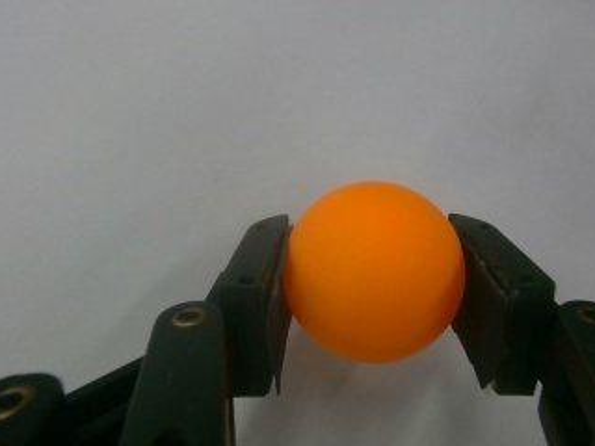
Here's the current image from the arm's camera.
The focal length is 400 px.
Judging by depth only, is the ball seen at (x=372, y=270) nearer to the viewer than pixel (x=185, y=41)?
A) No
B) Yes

B

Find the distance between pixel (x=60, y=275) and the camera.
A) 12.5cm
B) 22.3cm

A

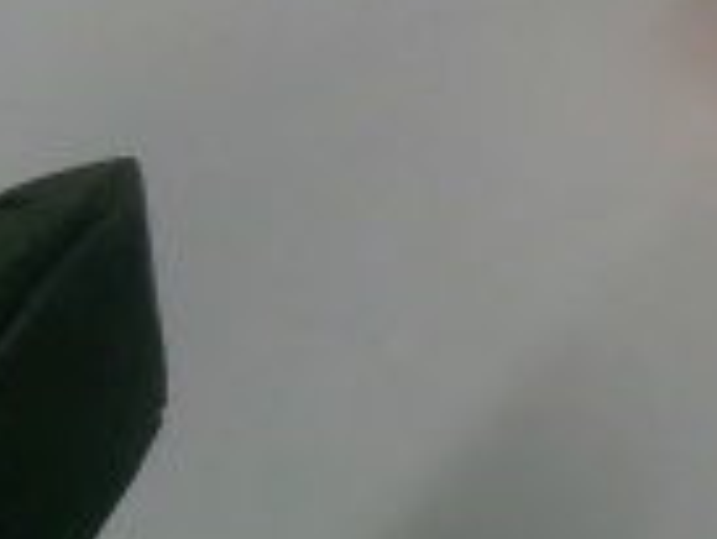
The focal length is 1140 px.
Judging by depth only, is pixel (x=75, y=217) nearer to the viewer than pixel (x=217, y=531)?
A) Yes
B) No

A

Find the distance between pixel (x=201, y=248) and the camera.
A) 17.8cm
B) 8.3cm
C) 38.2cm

A

